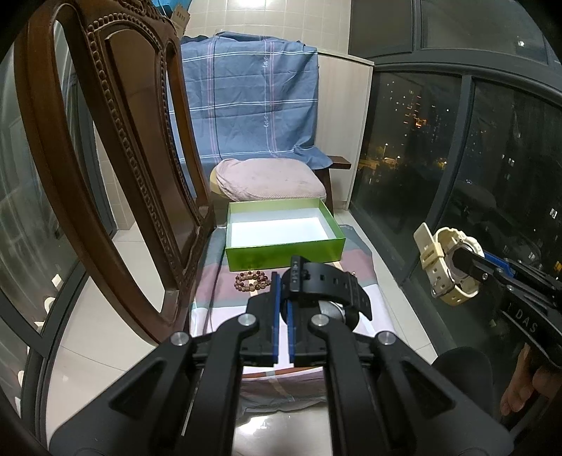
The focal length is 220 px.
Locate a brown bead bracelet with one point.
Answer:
[251,280]

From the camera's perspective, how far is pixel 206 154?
1.070 m

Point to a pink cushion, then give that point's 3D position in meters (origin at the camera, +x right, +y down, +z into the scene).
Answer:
(270, 182), at (-0.034, -0.133, 0.714)

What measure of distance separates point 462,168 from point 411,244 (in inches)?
18.98

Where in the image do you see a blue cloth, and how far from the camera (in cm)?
(253, 94), 104.8 cm

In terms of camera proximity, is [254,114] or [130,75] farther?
[254,114]

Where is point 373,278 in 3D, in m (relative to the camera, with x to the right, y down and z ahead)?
(0.222, 0.135, 0.474)

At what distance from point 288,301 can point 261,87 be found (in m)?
1.232

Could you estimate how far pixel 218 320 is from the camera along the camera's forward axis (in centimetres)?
37.3

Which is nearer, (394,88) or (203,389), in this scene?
(203,389)

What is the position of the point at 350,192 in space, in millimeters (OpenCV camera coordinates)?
(517, -229, 1541)

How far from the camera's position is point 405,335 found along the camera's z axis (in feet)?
2.442

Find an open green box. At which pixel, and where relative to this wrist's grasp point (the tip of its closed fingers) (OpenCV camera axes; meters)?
(284, 231), offset (0.011, -0.010, 0.490)

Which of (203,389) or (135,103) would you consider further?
(135,103)

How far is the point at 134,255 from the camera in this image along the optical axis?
1053 mm

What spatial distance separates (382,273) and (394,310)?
0.843 ft

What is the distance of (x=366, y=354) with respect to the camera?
0.060m

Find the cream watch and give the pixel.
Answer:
[446,259]

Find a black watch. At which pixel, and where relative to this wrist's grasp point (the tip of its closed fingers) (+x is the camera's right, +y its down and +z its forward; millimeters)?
(326,280), offset (22, -7, -32)

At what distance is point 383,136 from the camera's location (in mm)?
1137

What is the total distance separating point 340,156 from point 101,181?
152.2 centimetres

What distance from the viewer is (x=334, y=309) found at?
9.4 cm

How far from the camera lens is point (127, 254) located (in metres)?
1.042
